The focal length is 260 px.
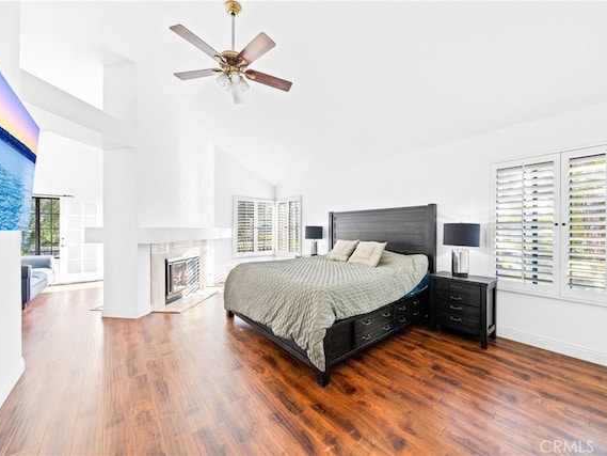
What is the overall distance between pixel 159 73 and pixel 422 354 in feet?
16.6

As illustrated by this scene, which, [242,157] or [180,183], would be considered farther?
[242,157]

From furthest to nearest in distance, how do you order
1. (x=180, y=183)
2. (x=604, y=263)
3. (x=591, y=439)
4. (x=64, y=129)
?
1. (x=180, y=183)
2. (x=64, y=129)
3. (x=604, y=263)
4. (x=591, y=439)

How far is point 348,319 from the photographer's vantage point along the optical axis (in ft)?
7.82

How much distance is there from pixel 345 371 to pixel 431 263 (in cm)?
209

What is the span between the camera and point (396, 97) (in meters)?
3.02

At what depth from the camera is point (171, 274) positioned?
14.5 feet

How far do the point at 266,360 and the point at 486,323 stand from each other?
2393 millimetres

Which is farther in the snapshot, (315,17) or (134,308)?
(134,308)

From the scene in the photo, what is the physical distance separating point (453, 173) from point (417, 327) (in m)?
2.13

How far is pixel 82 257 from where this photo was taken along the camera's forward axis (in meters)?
6.09

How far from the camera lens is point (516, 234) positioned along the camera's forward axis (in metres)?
2.92

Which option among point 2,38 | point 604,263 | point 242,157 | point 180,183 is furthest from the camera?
point 242,157

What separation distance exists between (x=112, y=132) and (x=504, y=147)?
15.8 feet

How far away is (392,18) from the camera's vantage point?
2.20 m

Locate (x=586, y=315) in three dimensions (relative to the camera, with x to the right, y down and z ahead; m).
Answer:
(2.81, 0.87, 2.52)

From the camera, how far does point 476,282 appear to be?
113 inches

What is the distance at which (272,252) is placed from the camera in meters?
6.82

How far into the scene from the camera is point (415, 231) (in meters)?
3.86

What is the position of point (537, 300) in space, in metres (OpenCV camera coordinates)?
(2.59, 0.80, 2.81)

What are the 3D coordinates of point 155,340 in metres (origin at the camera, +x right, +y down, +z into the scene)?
(-1.70, 1.29, 3.02)

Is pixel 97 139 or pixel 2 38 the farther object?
pixel 97 139

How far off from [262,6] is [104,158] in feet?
9.85
